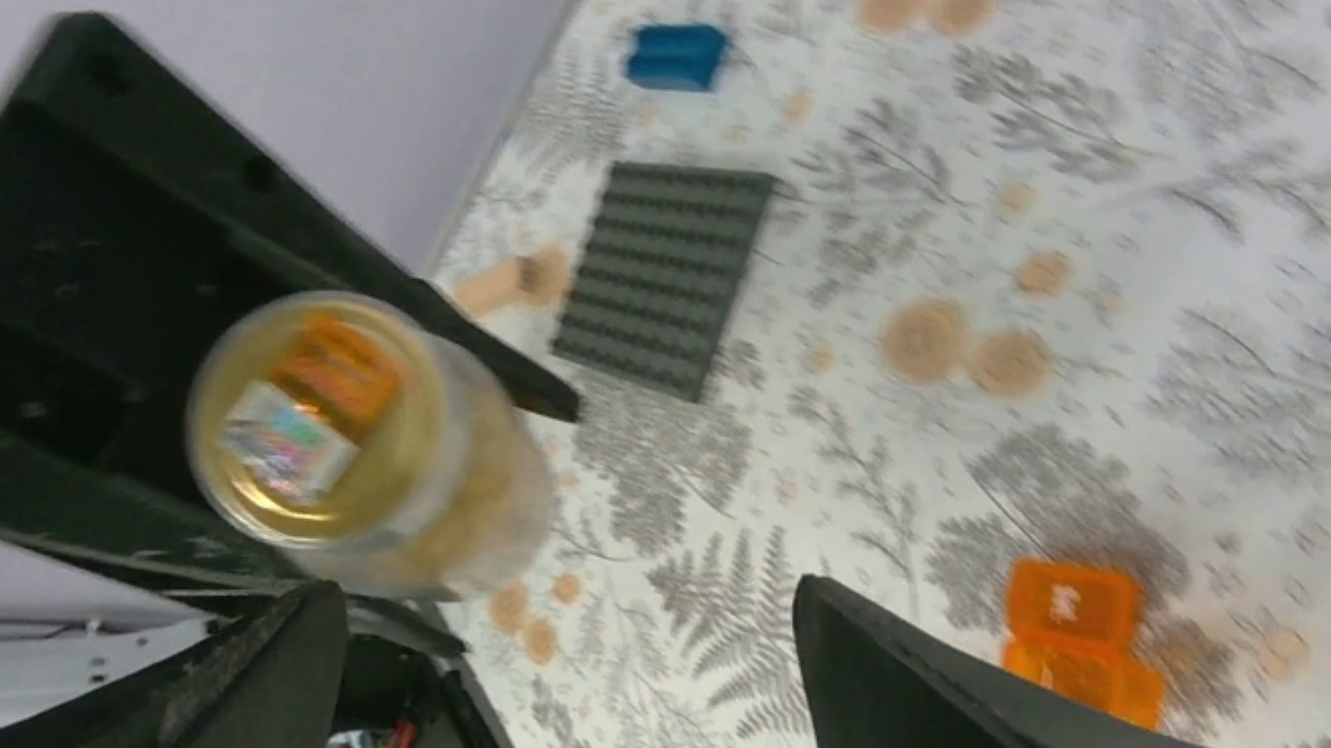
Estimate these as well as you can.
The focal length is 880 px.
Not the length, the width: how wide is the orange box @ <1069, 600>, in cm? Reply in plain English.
From the image, the width of the orange box @ <1069, 600> is estimated at 2.9 cm.
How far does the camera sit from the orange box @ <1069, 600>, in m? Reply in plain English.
The orange box @ <1069, 600> sits 0.318 m from the camera.
